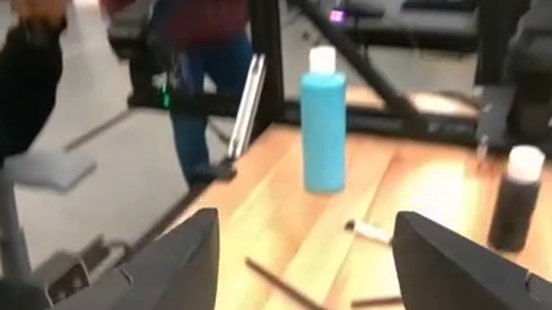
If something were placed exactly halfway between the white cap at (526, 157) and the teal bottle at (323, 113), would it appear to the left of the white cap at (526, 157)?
yes
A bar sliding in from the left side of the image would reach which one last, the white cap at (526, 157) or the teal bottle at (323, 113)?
the white cap
